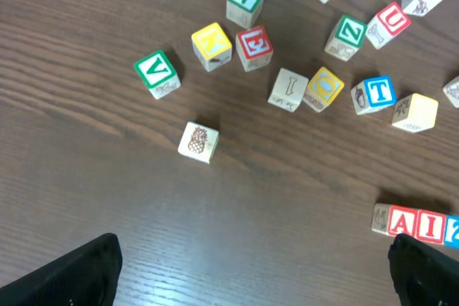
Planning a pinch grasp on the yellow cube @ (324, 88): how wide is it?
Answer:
3.0 cm
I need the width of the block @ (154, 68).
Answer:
3.0 cm
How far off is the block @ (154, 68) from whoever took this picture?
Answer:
26.1 cm
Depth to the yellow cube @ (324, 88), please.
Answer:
27.8 cm
